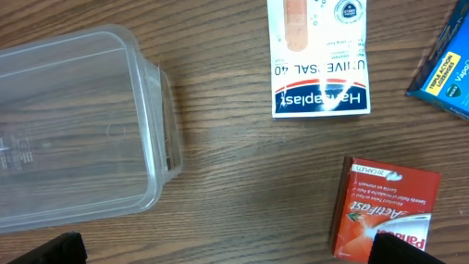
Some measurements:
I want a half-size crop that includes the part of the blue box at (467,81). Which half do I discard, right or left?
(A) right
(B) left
(B)
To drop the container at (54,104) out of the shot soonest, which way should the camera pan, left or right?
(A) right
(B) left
(A)
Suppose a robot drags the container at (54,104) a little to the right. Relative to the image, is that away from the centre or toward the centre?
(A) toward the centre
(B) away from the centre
(A)
